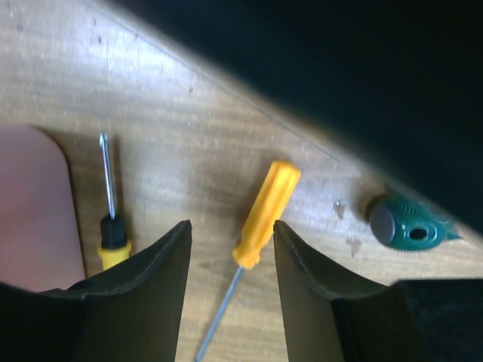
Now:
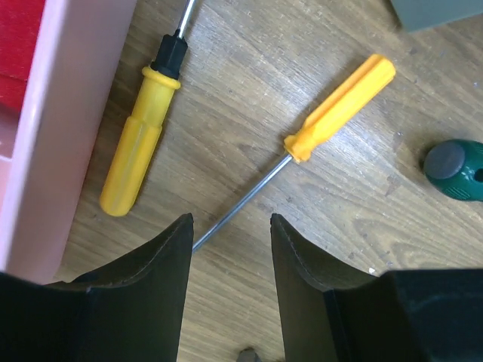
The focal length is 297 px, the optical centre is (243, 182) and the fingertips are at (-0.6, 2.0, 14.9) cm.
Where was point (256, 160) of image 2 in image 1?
[220, 270]
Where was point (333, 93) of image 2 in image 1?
[254, 205]
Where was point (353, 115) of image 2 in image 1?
[281, 212]
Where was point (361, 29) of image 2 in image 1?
[259, 138]
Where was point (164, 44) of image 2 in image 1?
[103, 229]
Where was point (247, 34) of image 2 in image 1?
[166, 183]
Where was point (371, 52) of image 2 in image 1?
[276, 152]
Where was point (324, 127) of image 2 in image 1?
[257, 237]
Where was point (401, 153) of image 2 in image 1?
[348, 218]
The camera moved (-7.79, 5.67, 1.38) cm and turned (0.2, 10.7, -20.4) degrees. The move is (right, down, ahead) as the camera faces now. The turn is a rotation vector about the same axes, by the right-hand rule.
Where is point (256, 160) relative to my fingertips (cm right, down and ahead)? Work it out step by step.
Match in image 1: (220, 270)
Lens distortion: small
Without the rotation = (220, 270) rotated by (-0.2, -10.7, 20.4) degrees = (133, 251)
Shift in x = 133 - 256 = -123 px
Pixels from centre = 133 - 243 = -110 px
Depth = (focal length × move right - pixels from centre × move ahead) / shift = (297 × (-7.79) - (-110) × 1.38) / (-123) = (-2313.63 - (-151.8)) / (-123) = -2161.83 / (-123) = 17.6 cm
Right of the camera = (x - centre x) × depth / focal length = (256 - 243) × 17.6 / 297 = 0.8 cm
Down from the camera = (y - centre y) × depth / focal length = (160 - 182) × 17.6 / 297 = -1.3 cm
From the fingertips = (right, down, depth) - fingertips = (0.8, -1.3, 17.6) - (-0.6, 2.0, 14.9) = (1.4, -3.3, 2.7) cm
If I closed now, would that point be between the fingertips? no
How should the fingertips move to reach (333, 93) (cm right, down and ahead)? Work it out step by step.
Match in image 1: (254, 205)
Lens distortion: small
Without the rotation = (254, 205) rotated by (-0.2, -10.7, 20.4) degrees = (190, 199)
Shift in x = 190 - 333 = -143 px
Pixels from centre = 190 - 243 = -53 px
Depth = (focal length × move right - pixels from centre × move ahead) / shift = (297 × (-7.79) - (-53) × 1.38) / (-143) = (-2313.63 - (-73.14)) / (-143) = -2240.49 / (-143) = 15.7 cm
Right of the camera = (x - centre x) × depth / focal length = (333 - 243) × 15.7 / 297 = 4.8 cm
Down from the camera = (y - centre y) × depth / focal length = (93 - 182) × 15.7 / 297 = -4.7 cm
From the fingertips = (right, down, depth) - fingertips = (4.8, -4.7, 15.7) - (-0.6, 2.0, 14.9) = (5.4, -6.7, 0.8) cm
If I closed now, would that point be between the fingertips? no
